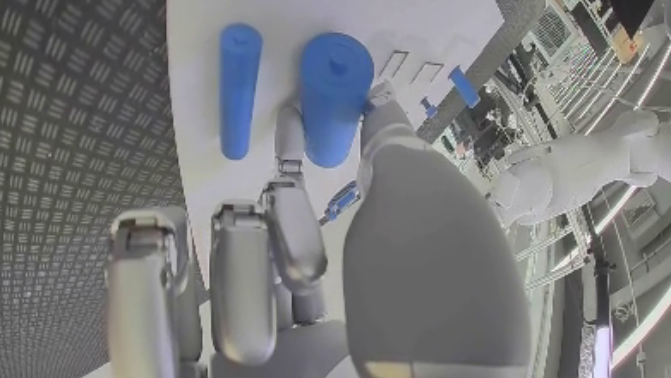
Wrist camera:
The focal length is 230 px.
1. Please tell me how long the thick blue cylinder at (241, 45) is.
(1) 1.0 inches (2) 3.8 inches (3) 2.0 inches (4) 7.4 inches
3
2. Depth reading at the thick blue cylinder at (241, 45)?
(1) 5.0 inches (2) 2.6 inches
2
